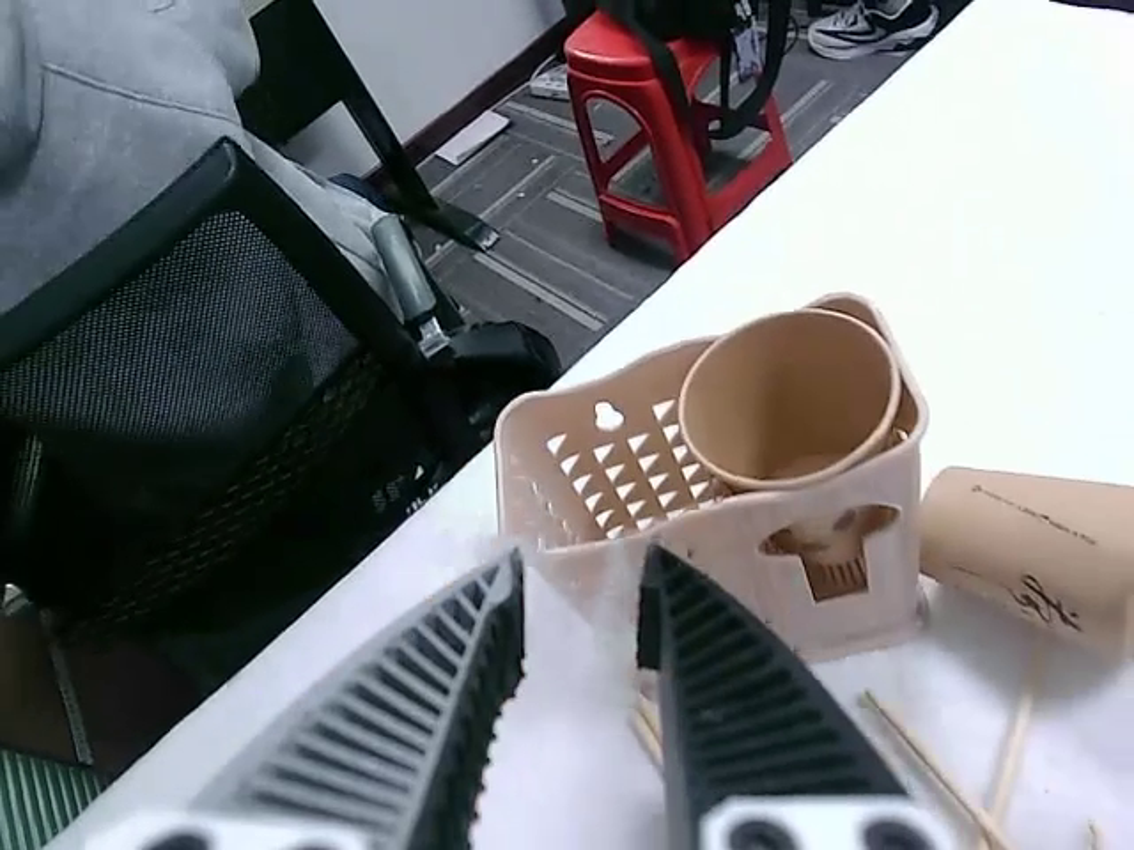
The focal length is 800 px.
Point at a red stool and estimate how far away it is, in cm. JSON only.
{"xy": [608, 62], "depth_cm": 117.5}
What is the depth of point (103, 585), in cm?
75.6
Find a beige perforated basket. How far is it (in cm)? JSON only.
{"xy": [599, 479], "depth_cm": 35.6}
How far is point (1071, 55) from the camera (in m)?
0.463
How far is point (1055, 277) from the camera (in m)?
0.400
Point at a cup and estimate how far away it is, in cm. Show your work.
Location: (1037, 544)
Endpoints: (1022, 616), (1038, 477)
Span in the image = sqrt((1038 - 1022)**2 + (616 - 477)**2) = 140 px
Physical span ~ 5.4 cm
Depth = focal length * physical span / span in the image = 800 * 5.4 / 140 = 30.9 cm
